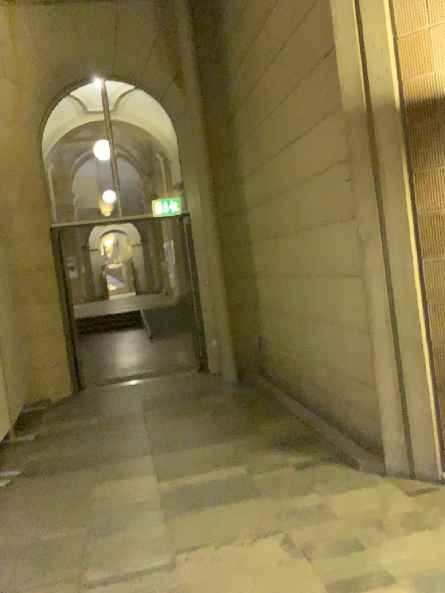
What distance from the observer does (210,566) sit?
9.29 ft

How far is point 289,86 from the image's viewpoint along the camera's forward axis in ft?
16.1

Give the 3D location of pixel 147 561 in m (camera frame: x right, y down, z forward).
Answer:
(-0.38, 1.32, 2.97)

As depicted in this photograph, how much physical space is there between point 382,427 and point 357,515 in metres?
0.64

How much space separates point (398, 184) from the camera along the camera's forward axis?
3355 mm

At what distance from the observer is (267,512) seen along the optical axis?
11.0ft

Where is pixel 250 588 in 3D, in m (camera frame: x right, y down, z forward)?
(0.13, 1.28, 2.60)

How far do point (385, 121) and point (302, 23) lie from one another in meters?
1.63

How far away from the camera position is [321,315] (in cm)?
492

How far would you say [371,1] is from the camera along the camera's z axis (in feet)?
10.8

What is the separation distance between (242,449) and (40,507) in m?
1.52

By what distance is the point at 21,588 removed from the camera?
2.83 meters

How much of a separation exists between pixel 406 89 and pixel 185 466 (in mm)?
2945

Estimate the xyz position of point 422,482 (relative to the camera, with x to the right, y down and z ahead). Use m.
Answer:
(1.19, 1.10, 3.48)

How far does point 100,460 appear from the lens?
15.2 ft

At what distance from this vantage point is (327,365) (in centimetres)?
488

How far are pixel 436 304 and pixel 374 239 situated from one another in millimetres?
528
